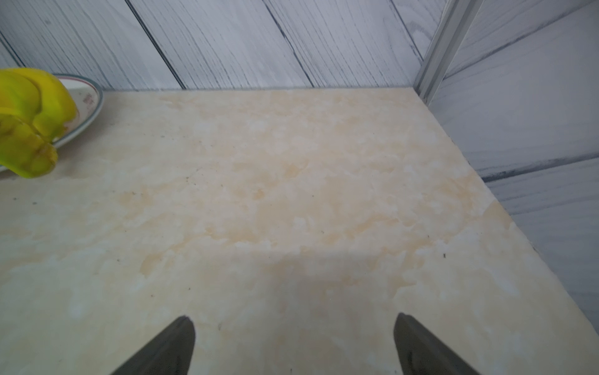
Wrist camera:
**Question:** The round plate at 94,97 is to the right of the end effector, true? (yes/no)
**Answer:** no

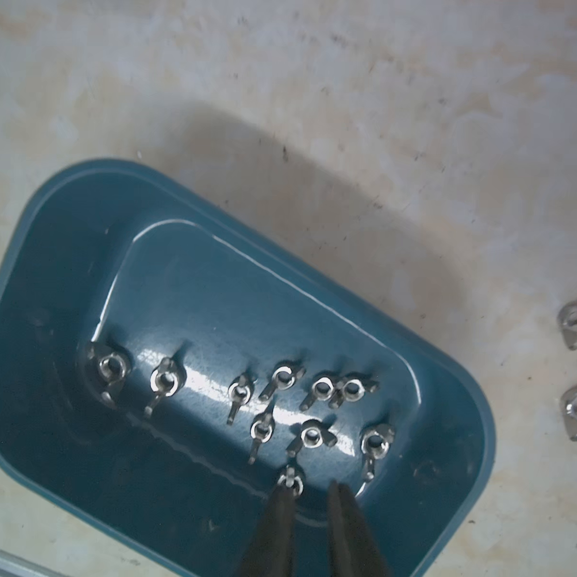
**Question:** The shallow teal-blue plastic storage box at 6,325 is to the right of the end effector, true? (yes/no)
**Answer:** no

